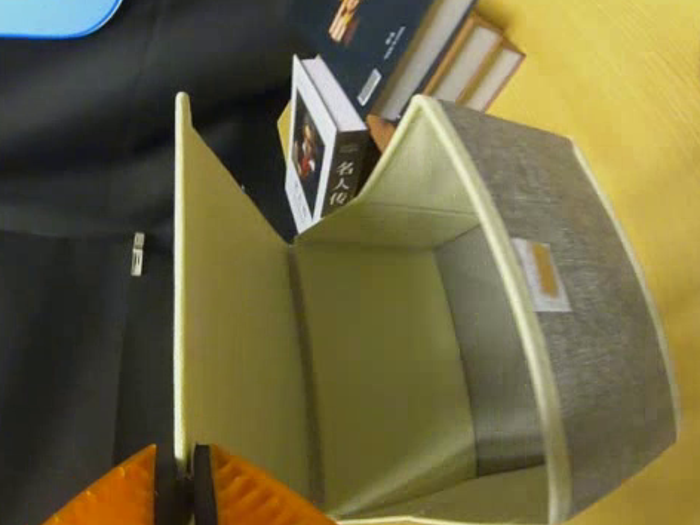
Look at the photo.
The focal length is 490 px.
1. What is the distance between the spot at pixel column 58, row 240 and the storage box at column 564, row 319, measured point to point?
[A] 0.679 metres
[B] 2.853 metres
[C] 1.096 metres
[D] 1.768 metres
C
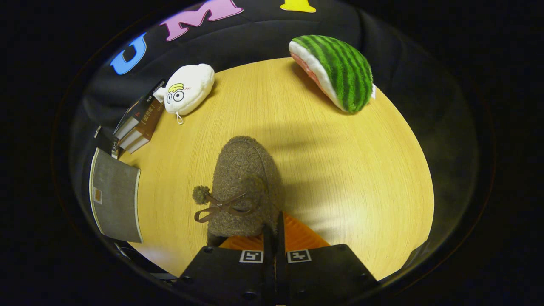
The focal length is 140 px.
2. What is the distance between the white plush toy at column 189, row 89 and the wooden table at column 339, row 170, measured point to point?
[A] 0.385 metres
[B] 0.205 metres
A
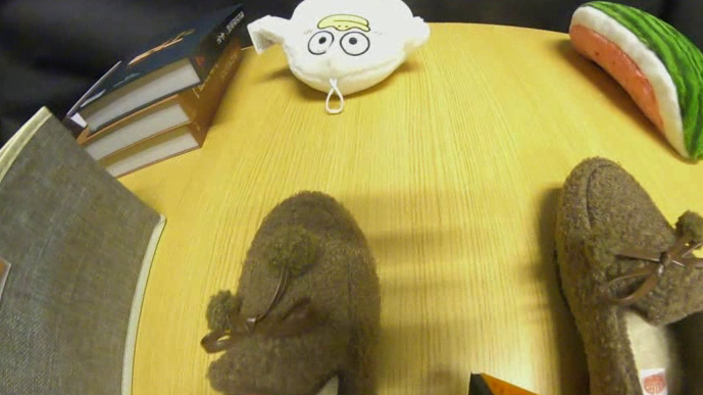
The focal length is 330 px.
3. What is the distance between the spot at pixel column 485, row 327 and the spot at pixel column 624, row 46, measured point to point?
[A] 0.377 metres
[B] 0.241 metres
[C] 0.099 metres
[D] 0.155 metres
A
